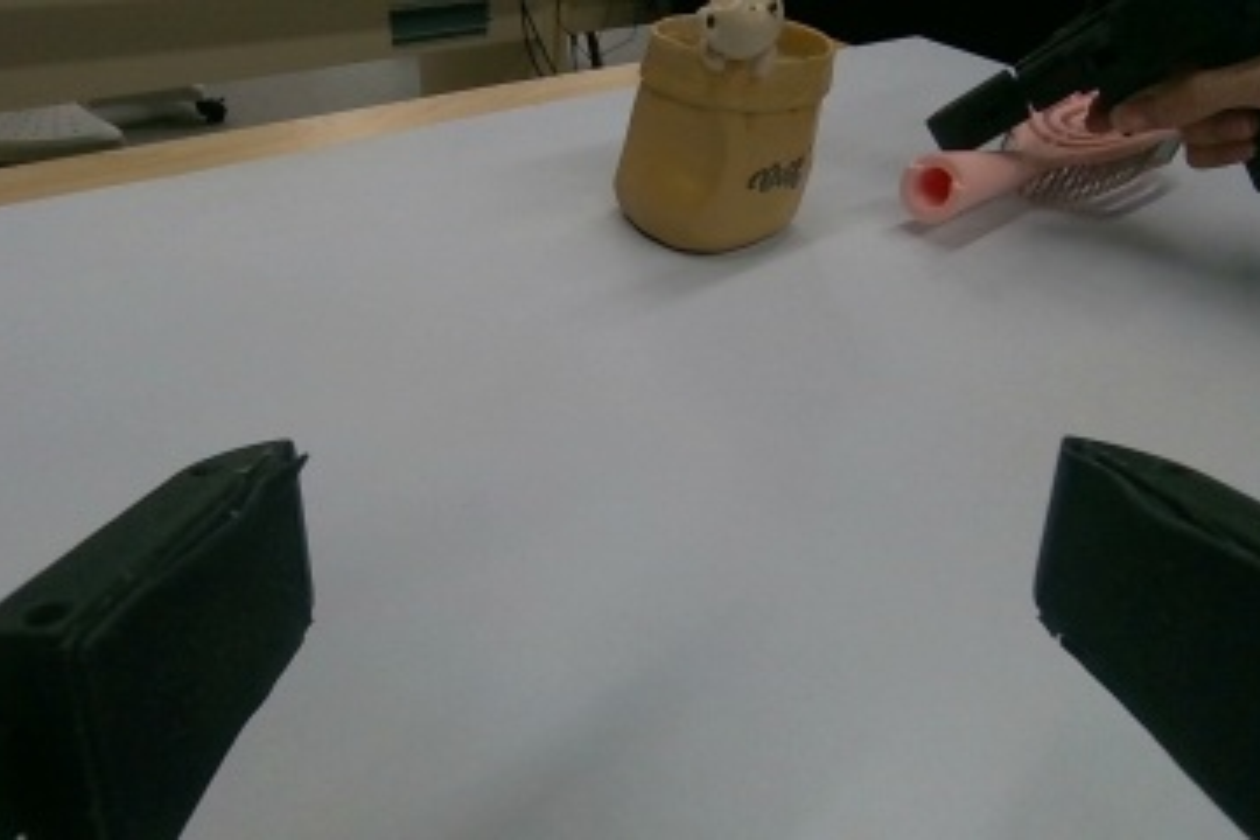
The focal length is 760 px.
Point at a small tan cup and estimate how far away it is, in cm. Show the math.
Pixel: (722, 124)
Edges: (634, 112), (811, 153)
Size in the image = √((811 − 634)² + (153 − 112)²) = 182 px
Real size ≈ 7.5 cm
Depth = focal length × real size / size in the image = 760 × 7.5 / 182 = 31.3 cm
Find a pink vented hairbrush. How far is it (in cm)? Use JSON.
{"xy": [1062, 166], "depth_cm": 37.3}
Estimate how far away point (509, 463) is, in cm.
21.8
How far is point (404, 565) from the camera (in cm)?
18.8
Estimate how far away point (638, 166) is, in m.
0.312
